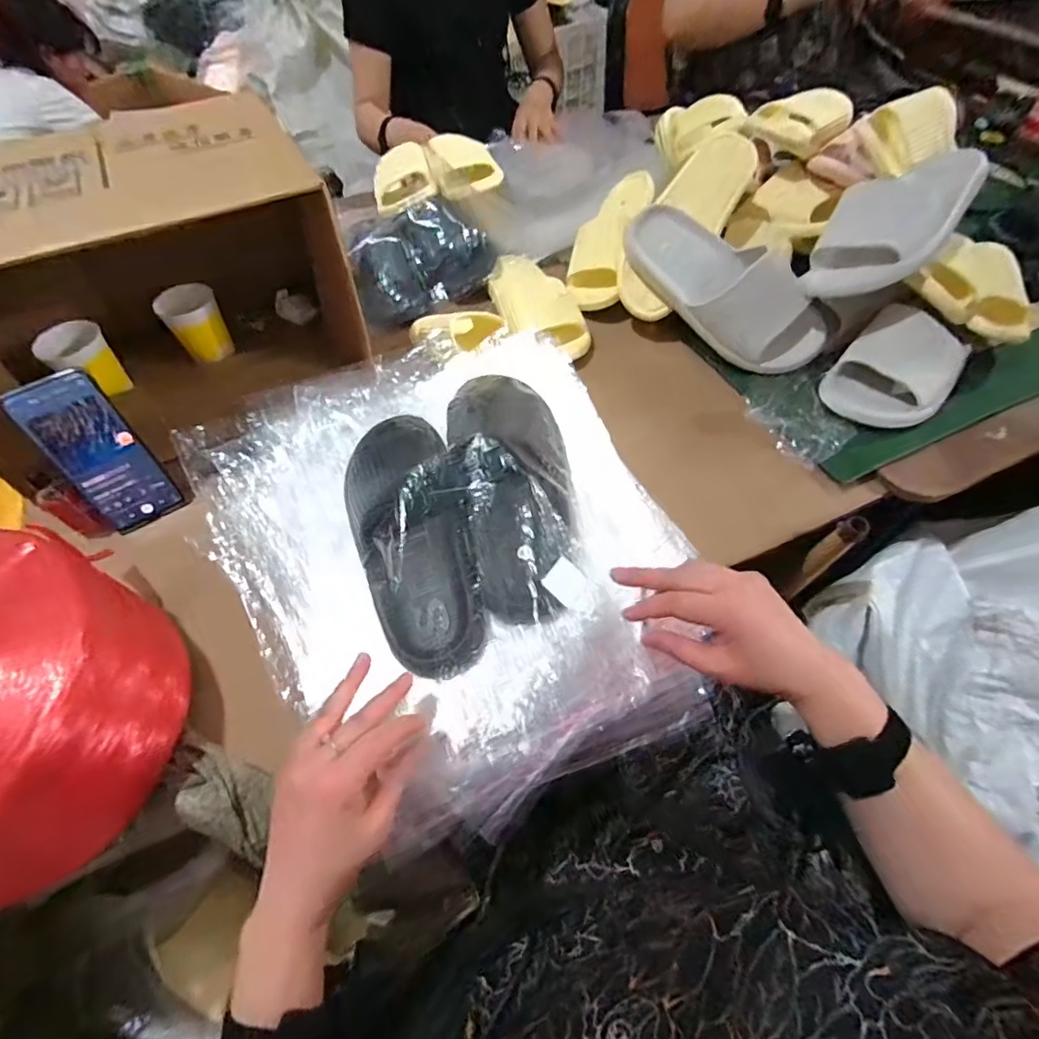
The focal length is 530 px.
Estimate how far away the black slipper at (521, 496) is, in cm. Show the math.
Opposite edges: (490, 374), (547, 619)
Physical size across the line of sight ≈ 23.0 cm
Size in pixels = √((547 - 490)² + (619 - 374)²) = 252 px
Depth = focal length · physical size / size in pixels = 530 · 23.0 / 252 = 48.4 cm
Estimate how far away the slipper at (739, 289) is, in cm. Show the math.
Opposite edges: (652, 205), (812, 361)
Physical size across the line of sight ≈ 27.3 cm
Size in pixels = √((812 - 652)² + (361 - 205)²) = 223 px
Depth = focal length · physical size / size in pixels = 530 · 27.3 / 223 = 64.9 cm
